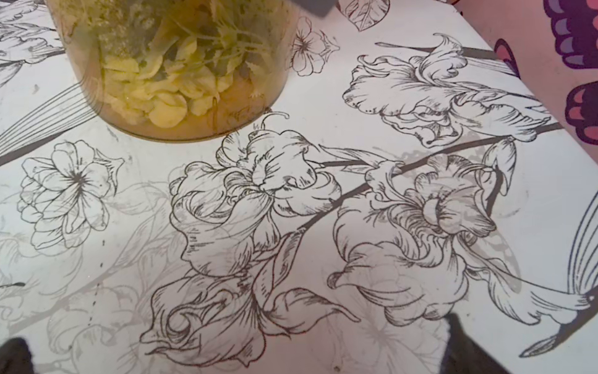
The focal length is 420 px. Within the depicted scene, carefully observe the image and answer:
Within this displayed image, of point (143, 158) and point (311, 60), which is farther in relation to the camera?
point (311, 60)

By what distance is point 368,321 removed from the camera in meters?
0.201

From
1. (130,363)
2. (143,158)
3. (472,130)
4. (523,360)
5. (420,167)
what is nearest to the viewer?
(130,363)

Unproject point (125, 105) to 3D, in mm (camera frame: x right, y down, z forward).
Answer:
(-99, -43, 221)

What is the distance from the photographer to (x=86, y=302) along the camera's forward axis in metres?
0.184

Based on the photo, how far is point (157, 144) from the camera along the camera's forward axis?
0.770ft

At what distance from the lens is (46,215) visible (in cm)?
20.2

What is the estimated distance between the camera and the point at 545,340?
0.687ft

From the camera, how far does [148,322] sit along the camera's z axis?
7.27 inches

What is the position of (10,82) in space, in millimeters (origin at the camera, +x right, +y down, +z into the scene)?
(-191, -64, 244)

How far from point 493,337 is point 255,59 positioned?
0.538ft

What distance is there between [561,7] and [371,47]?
13.7cm

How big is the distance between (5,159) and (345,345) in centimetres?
20.0

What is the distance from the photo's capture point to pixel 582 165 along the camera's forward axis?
0.875 feet

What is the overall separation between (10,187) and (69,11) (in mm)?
96

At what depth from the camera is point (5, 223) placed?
0.196 m

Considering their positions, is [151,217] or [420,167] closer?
[151,217]
